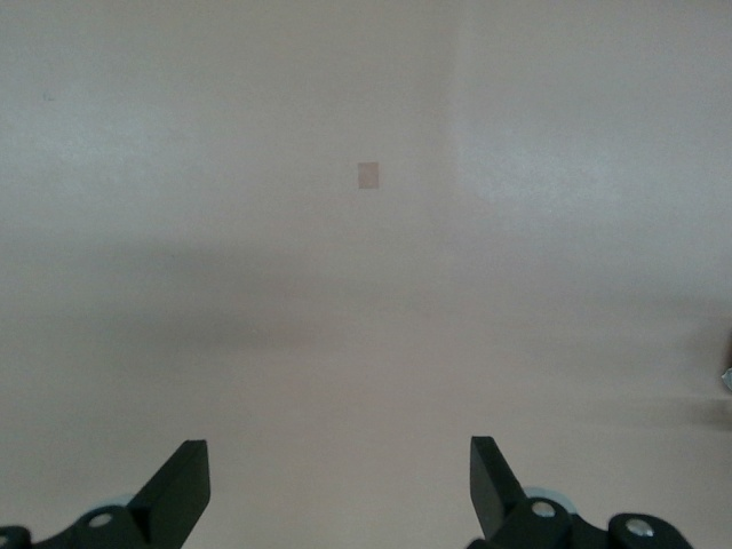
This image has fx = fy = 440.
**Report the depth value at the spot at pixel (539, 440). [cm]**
About 57.2 centimeters

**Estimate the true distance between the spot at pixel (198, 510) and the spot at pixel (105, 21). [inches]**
About 21.8 inches

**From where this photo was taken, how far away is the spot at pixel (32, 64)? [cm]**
About 49.5 centimeters

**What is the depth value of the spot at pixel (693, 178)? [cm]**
About 52.0 centimeters

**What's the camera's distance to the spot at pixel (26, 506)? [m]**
About 0.581 meters

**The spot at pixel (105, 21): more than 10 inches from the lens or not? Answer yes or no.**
Yes

